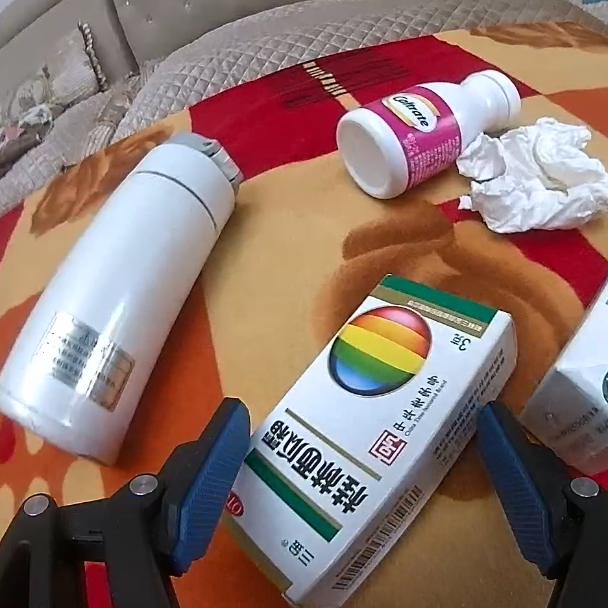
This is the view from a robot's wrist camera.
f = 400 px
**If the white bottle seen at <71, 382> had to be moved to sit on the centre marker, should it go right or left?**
right

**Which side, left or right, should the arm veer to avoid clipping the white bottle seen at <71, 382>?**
right

